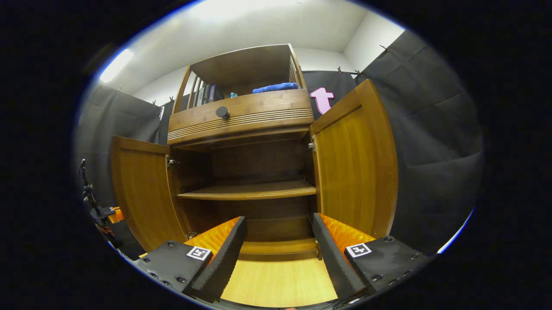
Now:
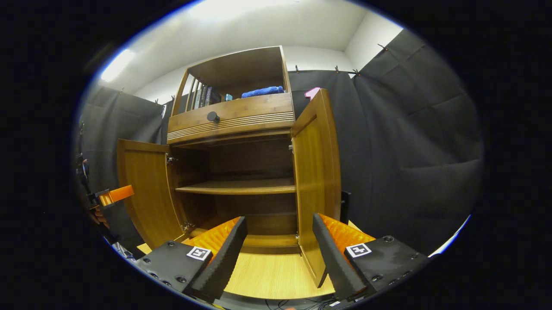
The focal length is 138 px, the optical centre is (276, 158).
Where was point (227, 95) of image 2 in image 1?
[232, 94]
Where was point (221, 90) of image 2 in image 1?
[223, 89]
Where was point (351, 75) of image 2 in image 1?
[353, 76]
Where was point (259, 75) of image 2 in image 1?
[264, 74]
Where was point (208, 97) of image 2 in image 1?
[212, 95]
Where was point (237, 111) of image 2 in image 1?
[249, 107]
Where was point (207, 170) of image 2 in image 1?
[210, 174]
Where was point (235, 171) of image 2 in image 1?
[241, 175]
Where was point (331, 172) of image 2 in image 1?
[389, 162]
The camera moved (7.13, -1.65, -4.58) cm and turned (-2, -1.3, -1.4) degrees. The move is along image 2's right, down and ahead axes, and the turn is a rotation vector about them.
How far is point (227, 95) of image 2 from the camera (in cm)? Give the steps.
Match in image 1: (232, 94)
Lens distortion: too large to triangulate
Depth by eye ~ 77.7 cm
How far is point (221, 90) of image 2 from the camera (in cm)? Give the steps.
Match in image 1: (223, 89)
Lens distortion: too large to triangulate
Depth by eye ~ 88.3 cm
